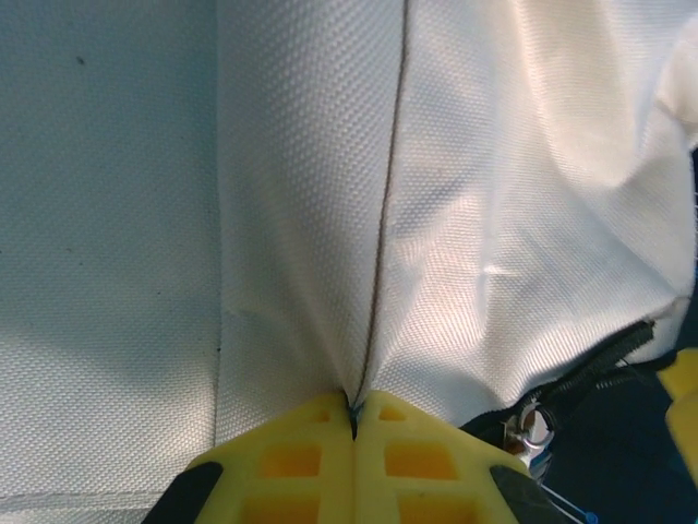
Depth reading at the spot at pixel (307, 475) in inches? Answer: Roughly 2.7 in
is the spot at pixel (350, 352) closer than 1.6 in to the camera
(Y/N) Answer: N
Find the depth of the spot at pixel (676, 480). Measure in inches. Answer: Roughly 24.6 in
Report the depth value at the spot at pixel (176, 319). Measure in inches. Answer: Roughly 4.3 in
